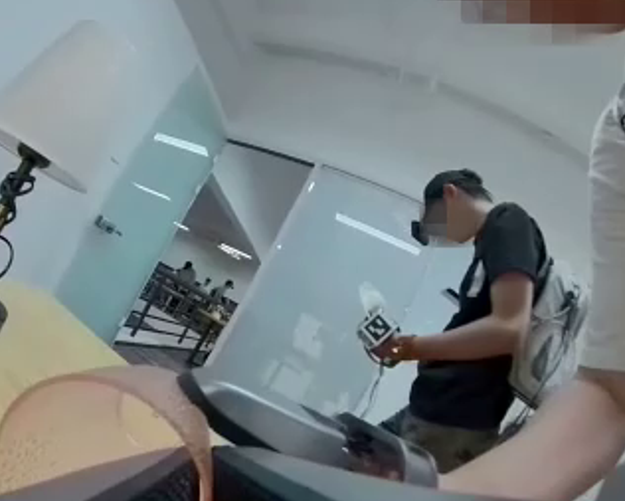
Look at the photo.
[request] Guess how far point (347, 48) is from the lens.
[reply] about 8.4 ft
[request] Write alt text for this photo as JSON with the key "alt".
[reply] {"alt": "Tilted indoor view of a person in a black cap and T-shirt with a backpack, holding a device with a square marker near frosted glass panels, with a lamp on the left and another person's arm on the right."}
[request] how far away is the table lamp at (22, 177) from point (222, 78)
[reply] about 9.0 ft
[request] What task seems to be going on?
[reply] A person in a black T-shirt is holding a device with a black-and-white marker on it, perhaps to record data or test it.
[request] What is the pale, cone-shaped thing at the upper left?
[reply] A lampshade
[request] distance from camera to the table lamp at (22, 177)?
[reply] about 0.7 ft
